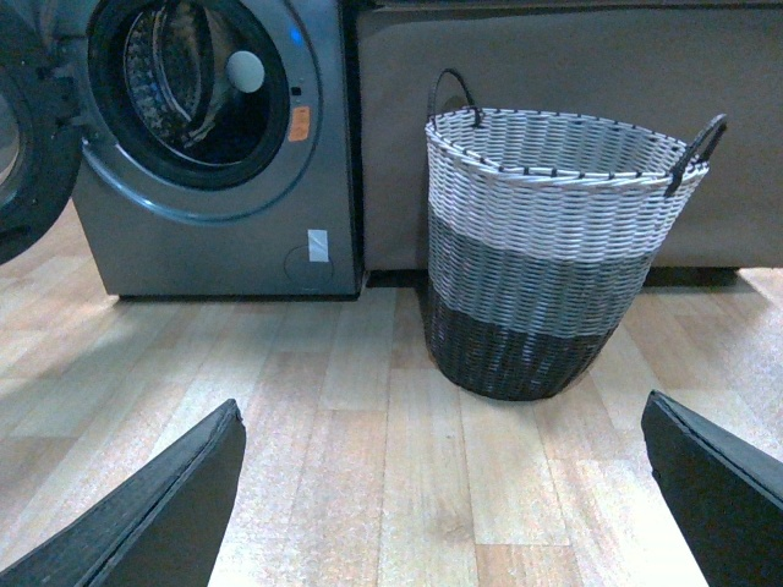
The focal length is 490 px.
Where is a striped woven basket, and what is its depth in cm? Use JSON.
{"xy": [556, 207], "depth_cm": 65.5}
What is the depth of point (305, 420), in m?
0.842
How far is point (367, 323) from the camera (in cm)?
108.3
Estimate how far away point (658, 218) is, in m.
0.665
